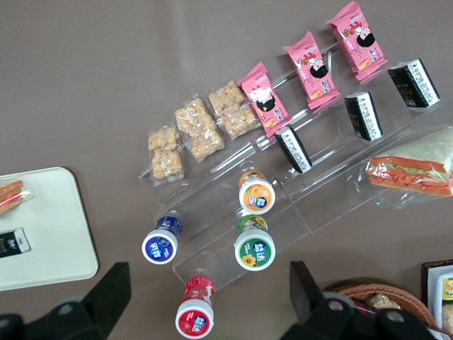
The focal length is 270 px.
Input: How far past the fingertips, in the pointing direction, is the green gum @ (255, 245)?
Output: I'd say 0.206 m.
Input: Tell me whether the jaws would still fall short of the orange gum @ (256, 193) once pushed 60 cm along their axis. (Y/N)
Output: N
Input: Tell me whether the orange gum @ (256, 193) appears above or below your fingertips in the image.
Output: In the image, the orange gum @ (256, 193) is above the fingertips.
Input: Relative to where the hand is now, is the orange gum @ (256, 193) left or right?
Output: Right for the orange gum @ (256, 193).
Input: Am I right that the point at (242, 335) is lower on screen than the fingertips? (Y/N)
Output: Y.
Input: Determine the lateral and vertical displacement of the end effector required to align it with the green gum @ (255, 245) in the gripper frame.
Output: The sideways and vertical offset from the gripper's axis to the green gum @ (255, 245) is 0.043 m to the right and 0.075 m down.
